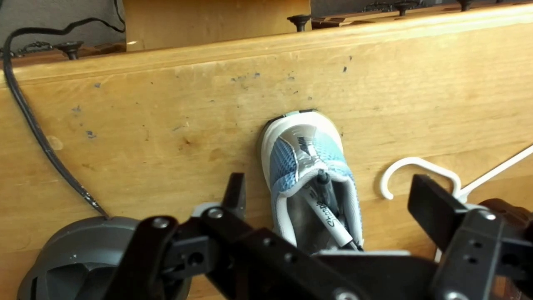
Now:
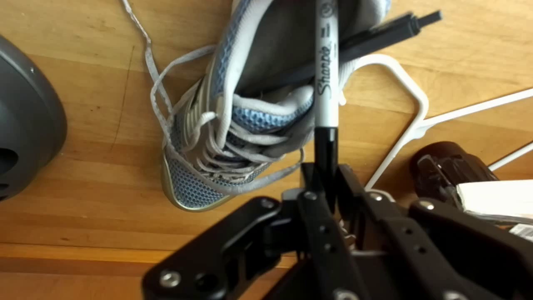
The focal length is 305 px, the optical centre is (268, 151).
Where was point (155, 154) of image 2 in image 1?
hidden
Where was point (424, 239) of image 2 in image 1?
on the gripper
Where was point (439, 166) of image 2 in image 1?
hidden
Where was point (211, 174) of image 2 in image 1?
hidden
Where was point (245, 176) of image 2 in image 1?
hidden
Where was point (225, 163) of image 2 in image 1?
hidden
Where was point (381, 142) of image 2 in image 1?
hidden
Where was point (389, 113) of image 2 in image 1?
hidden
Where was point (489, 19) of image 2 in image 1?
[476, 111]
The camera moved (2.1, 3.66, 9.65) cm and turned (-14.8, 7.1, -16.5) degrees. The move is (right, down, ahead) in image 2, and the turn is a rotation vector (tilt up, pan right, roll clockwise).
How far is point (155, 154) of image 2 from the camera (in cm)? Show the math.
Same point in image 1: hidden, so can't triangulate
Estimated depth ≈ 31.9 cm
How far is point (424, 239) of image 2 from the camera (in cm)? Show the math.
Same point in image 1: it moves with the camera, so can't triangulate
Estimated depth ≈ 9.3 cm
